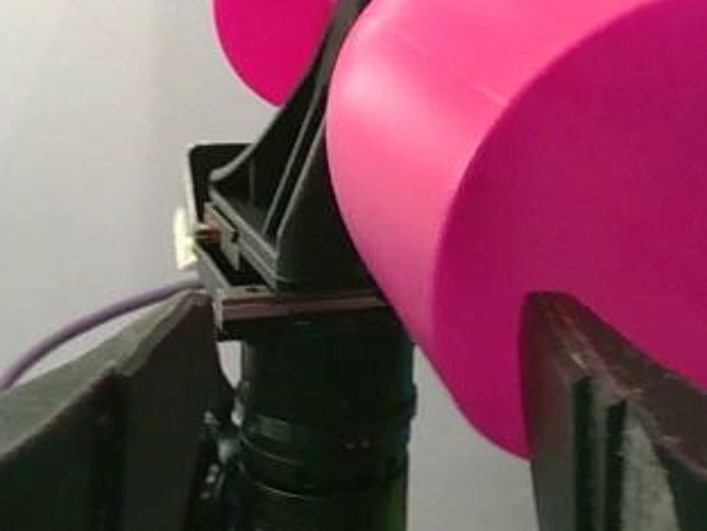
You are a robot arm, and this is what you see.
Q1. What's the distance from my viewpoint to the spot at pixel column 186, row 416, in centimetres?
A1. Its depth is about 13.2 cm.

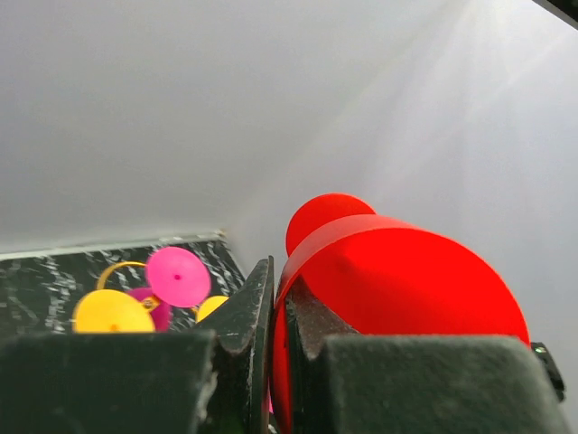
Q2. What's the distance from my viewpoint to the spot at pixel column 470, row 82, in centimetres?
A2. Its depth is about 77.4 cm.

